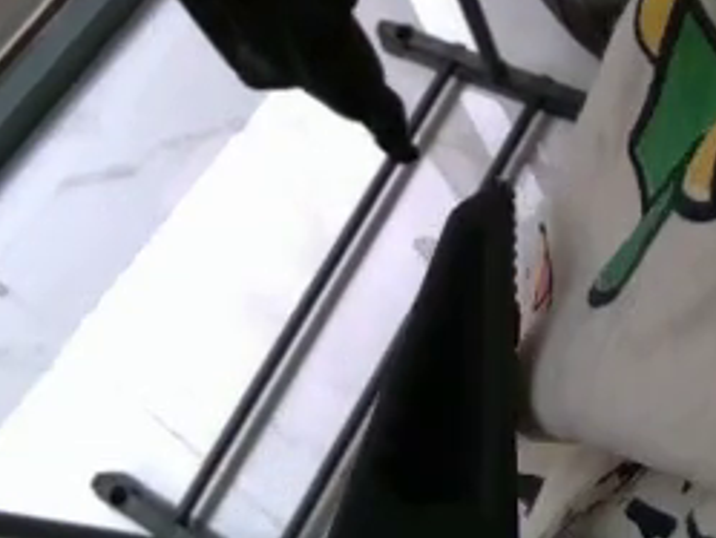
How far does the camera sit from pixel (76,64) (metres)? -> approx. 1.535 m
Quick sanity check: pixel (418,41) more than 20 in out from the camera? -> yes
